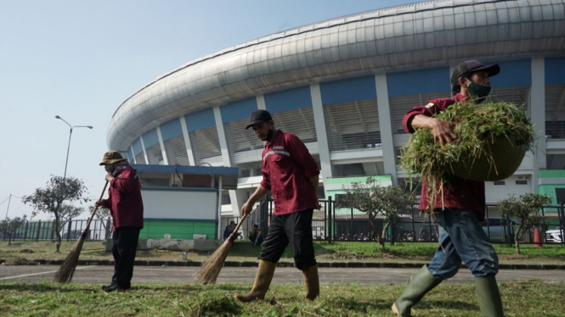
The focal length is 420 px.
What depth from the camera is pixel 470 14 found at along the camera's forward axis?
26.0 m

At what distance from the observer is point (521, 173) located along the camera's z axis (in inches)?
1105

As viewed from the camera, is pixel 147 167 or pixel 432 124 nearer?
pixel 432 124

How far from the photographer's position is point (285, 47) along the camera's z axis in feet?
98.4

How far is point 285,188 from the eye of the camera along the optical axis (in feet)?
12.5

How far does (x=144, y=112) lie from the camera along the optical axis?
39.2m

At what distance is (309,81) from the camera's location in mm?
31672

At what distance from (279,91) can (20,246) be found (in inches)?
817

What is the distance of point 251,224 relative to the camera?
76.2 feet

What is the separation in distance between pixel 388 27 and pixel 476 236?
27013mm

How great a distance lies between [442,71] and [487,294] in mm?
29047

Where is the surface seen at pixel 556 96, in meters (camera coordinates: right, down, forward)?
(19.01, -4.34, 28.84)

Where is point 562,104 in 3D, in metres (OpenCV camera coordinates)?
(19.63, -3.78, 29.06)

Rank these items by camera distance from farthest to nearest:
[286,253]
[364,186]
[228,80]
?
[228,80] > [364,186] > [286,253]

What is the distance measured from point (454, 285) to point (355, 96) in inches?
1049

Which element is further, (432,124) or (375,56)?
(375,56)

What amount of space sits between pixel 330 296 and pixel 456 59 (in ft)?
90.2

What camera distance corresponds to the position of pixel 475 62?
2889mm

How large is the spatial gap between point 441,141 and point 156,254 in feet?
45.7

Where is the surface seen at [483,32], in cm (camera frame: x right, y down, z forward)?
(1259, -789, 2595)

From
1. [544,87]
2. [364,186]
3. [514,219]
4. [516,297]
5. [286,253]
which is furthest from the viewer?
[544,87]

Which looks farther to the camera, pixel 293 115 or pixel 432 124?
pixel 293 115

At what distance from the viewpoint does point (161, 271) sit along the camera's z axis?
356 inches
